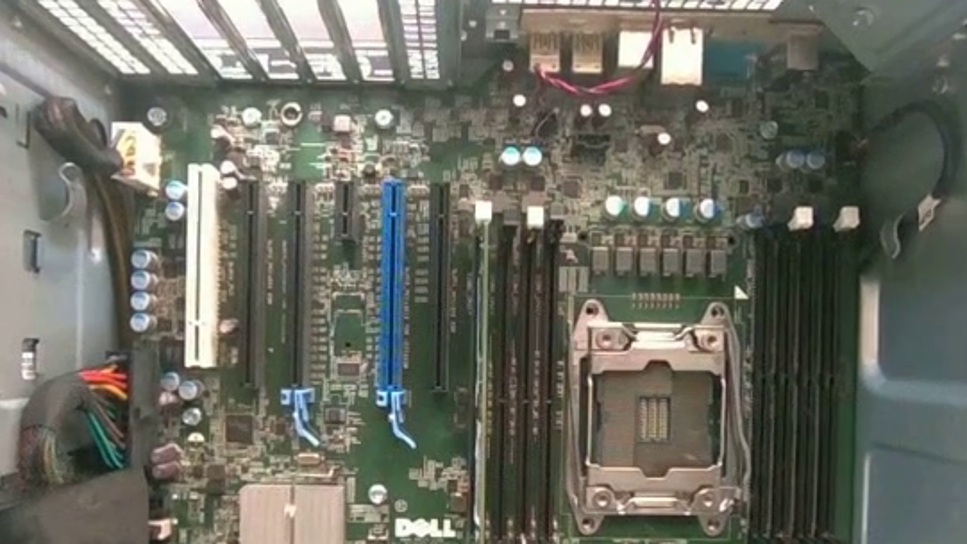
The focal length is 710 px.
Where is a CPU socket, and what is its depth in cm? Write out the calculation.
Location: (646, 432)
Opposite edges: (653, 324), (653, 516)
Size in pixels = 516 − 324 = 192 px
Actual size ≈ 8.5 cm
Depth = focal length × actual size / size in pixels = 710 × 8.5 / 192 = 31.4 cm
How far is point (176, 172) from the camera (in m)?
0.314
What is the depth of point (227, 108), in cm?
31.4
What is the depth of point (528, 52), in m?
0.304
